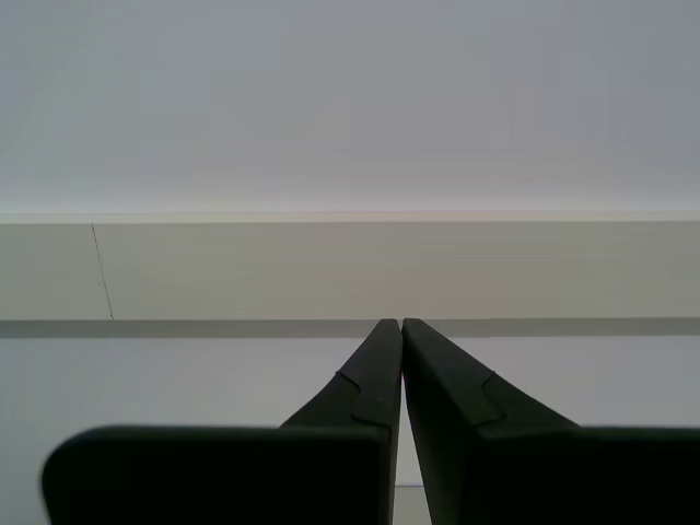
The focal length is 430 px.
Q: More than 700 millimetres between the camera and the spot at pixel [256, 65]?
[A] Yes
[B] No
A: B
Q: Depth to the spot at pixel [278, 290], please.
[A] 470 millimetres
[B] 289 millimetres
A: A
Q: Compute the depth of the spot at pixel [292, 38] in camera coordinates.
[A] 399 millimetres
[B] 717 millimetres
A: A
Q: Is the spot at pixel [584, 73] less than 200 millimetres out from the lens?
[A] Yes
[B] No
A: B
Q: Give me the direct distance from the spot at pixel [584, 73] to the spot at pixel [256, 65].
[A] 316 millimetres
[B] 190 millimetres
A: A
